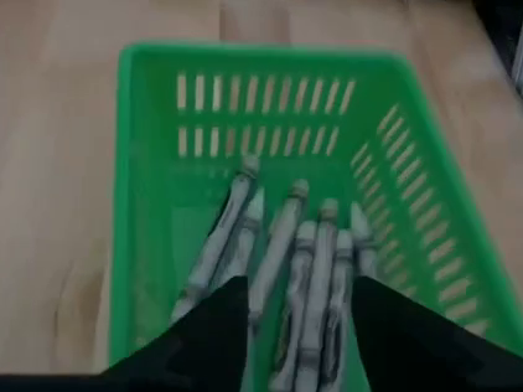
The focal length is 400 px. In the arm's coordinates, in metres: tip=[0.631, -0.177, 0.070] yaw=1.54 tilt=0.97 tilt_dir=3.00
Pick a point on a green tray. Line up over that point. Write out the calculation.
Green tray: at (150, 187)
Spot straight below the gripper: (276, 356)
Offset right in the image ≈ -0.051 m
Offset up in the image ≈ 0.047 m
Image right, in the arm's axes = (cos(yaw), sin(yaw)) = (cos(1.54), sin(1.54)) = (0.031, 1.000)
Image up, in the arm's axes = (-sin(yaw), cos(yaw)) = (-1.000, 0.031)
Move = offset right × image right + offset up × image up = -0.051 × (0.031, 1.000) + 0.047 × (-1.000, 0.031) = (-0.049, -0.050) m
Goal = tip + move = (0.631, -0.177) + (-0.049, -0.050) = (0.582, -0.227) m
Length of the move = √((-0.049)² + (-0.050)²) = 0.070 m
Lined up already (within 0.02 m)? 0.070 ≥ 0.02, so no
